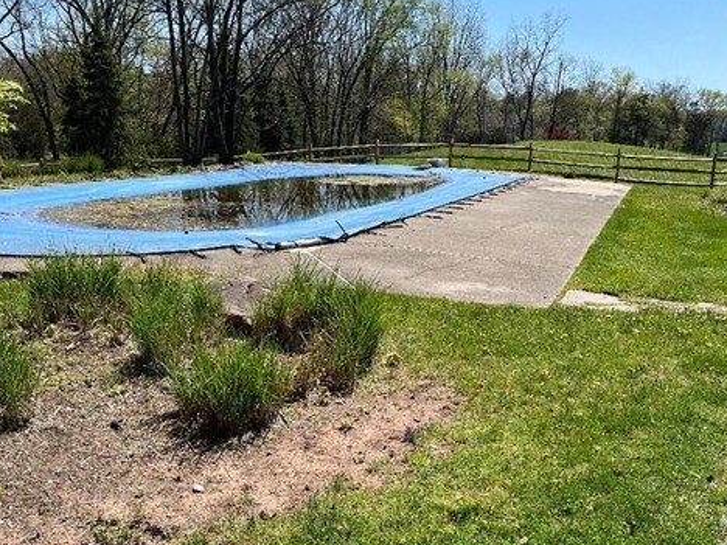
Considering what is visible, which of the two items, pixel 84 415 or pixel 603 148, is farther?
pixel 603 148

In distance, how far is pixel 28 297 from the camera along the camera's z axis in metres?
5.45

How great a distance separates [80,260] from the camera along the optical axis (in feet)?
19.4

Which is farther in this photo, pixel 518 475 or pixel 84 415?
pixel 84 415

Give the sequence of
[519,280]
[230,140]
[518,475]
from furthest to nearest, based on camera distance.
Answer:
[230,140]
[519,280]
[518,475]

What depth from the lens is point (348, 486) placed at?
3.26m

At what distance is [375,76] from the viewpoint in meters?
38.0

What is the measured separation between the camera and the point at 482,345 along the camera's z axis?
5.22 m

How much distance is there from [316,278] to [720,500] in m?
3.39

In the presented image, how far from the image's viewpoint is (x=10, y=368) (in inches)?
150

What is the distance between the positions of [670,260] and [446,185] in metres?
7.74

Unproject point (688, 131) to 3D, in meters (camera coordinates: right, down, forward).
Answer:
(27.45, -11.92, 56.06)

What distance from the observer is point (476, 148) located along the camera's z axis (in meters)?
24.0

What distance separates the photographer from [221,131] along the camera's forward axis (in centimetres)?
2234

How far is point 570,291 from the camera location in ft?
23.0

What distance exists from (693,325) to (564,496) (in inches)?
128

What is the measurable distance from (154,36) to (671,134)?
4069 cm

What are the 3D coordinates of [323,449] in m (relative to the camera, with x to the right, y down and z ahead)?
(-0.21, 0.96, 3.64)

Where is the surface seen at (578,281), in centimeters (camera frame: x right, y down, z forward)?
(239, 10, 739)

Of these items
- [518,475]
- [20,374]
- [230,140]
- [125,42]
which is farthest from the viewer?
[125,42]

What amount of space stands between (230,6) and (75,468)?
22295 mm

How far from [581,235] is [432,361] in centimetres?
648

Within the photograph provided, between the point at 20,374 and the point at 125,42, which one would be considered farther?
the point at 125,42
